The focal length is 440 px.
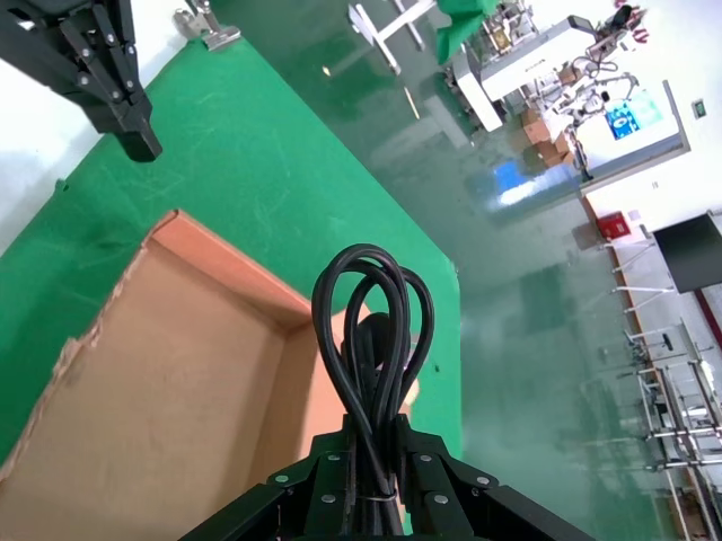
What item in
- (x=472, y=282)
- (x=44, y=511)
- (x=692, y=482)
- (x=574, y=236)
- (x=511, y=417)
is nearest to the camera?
(x=44, y=511)

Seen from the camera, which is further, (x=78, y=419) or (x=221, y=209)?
(x=221, y=209)

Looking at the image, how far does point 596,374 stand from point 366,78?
10.545 ft

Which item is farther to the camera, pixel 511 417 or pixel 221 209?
pixel 511 417

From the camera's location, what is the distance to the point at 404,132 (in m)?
3.02

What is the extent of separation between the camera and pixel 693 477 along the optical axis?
3.84 metres

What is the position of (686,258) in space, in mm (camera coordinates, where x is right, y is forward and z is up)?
(3879, 5247, 169)

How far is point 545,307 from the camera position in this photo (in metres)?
3.72

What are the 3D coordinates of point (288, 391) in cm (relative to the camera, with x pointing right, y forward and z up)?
(-7.0, 41.4, -11.2)

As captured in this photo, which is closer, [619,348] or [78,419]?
[78,419]

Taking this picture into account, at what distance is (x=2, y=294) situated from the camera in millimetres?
290

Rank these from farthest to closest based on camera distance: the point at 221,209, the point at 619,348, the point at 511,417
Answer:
1. the point at 619,348
2. the point at 511,417
3. the point at 221,209

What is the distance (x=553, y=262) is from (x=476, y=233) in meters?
1.51

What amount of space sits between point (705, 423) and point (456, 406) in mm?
4807

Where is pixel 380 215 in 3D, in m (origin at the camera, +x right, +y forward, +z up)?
(0.028, 0.708, 0.091)

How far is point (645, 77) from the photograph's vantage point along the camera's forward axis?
535.1 cm

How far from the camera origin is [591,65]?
4770mm

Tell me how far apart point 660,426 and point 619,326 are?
126.4 centimetres

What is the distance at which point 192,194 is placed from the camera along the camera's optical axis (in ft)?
1.44

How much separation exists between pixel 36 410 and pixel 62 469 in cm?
6.0

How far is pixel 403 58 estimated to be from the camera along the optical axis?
341.7 centimetres

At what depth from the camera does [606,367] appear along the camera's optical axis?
4254mm

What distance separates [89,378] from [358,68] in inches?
114.73
